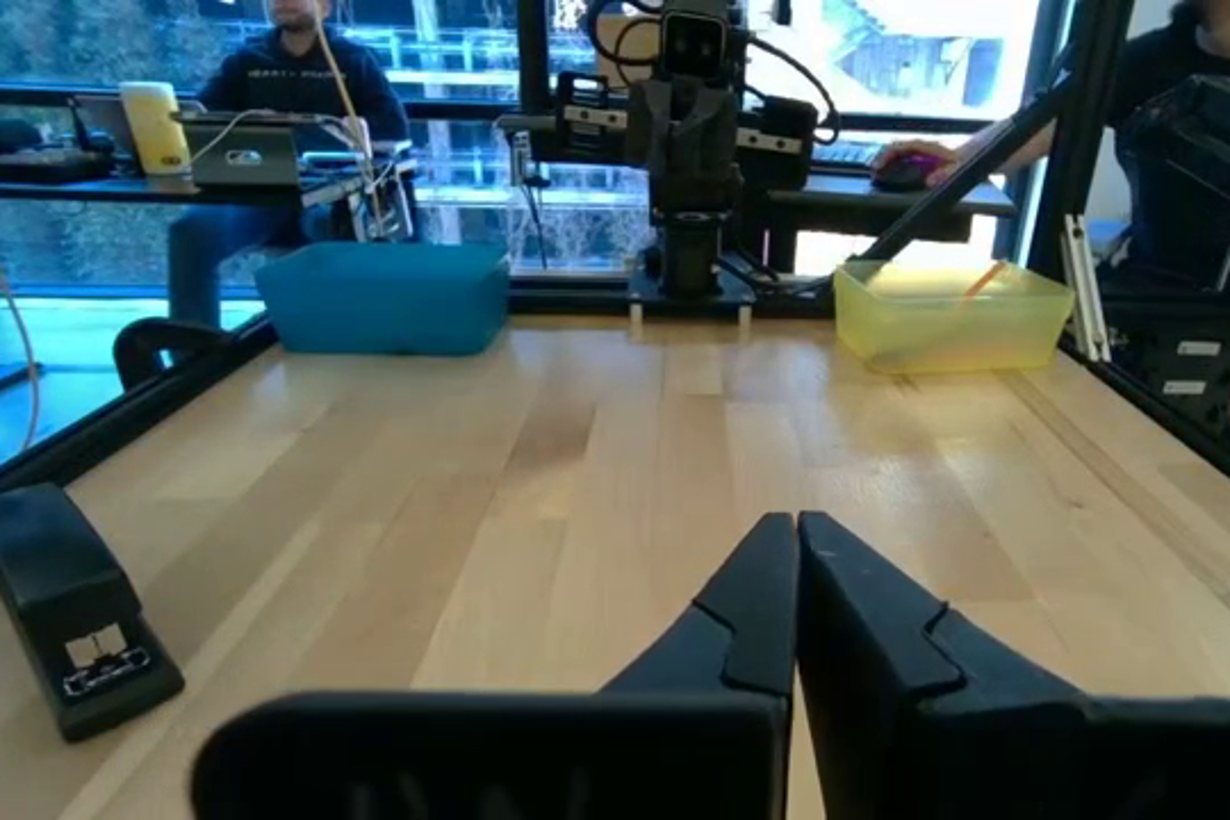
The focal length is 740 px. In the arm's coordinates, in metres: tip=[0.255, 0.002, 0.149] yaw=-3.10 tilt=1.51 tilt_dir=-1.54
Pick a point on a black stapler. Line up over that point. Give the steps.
Black stapler: pixel (105, 668)
Spot straight below the gripper: below the picture
Offset right in the picture ~ -0.235 m
Offset up in the picture ~ 0.121 m
Picture right, in the arm's axes = (cos(yaw), sin(yaw)) = (cos(-3.10), sin(-3.10)) = (-0.999, -0.042)
Picture up, in the arm's axes = (-sin(yaw), cos(yaw)) = (0.042, -0.999)
Move = offset right * picture right + offset up * picture up = -0.235 * (-0.999, -0.042) + 0.121 * (0.042, -0.999) = (0.240, -0.111) m
New position = tip + move = (0.255, 0.002) + (0.240, -0.111) = (0.495, -0.109) m
Length of the move = sqrt(0.240**2 + (-0.111)**2) = 0.264 m
Lined up already (within 0.02 m)? 0.264 >= 0.02, so no
